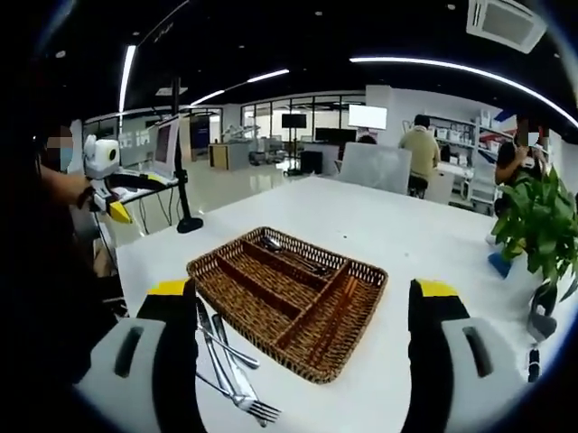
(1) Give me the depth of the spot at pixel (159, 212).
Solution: About 244 cm.
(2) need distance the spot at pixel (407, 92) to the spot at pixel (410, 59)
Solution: About 182 cm.
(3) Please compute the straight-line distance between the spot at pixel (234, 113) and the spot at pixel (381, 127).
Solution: About 511 cm.
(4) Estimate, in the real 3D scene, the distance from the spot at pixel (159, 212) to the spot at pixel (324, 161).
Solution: About 371 cm.
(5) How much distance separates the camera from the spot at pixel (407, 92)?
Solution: About 399 cm.
